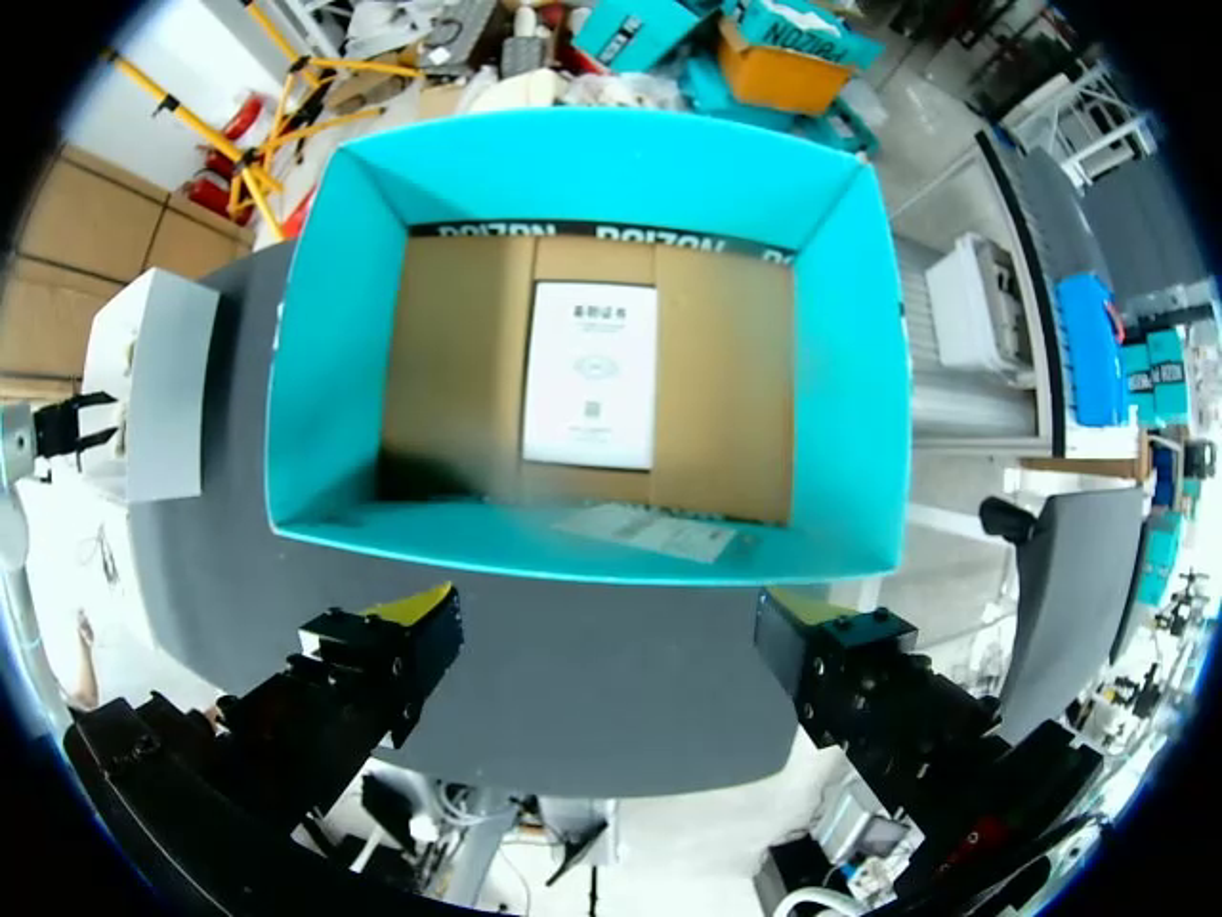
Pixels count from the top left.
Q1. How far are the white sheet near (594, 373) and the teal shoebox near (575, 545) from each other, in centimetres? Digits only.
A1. 16.5

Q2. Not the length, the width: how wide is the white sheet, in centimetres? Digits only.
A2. 11.1

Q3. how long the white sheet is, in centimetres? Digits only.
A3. 16.6

